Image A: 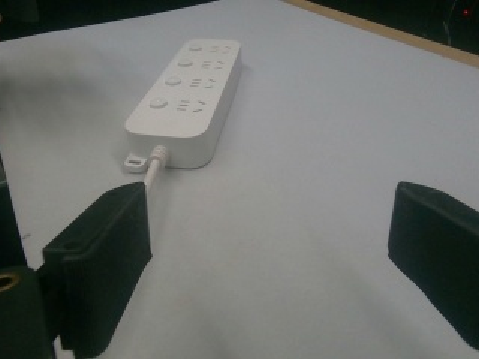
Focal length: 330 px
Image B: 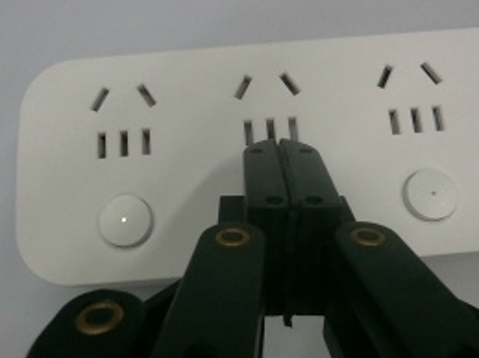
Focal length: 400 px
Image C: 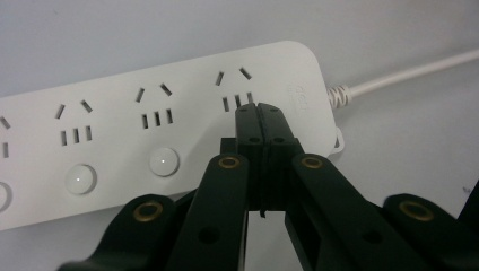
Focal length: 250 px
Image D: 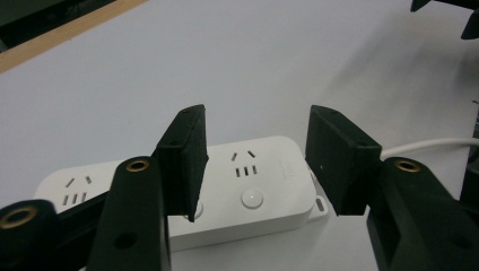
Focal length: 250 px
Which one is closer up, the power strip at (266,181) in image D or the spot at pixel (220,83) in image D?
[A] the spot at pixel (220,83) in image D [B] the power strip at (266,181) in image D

[B]

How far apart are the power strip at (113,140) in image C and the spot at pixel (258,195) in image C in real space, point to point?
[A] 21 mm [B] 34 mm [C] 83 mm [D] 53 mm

[C]

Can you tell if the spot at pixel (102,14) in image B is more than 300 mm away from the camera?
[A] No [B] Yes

[A]

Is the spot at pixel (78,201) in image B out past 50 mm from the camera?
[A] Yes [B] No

[A]

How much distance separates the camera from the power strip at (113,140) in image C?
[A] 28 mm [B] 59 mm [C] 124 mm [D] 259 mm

[C]

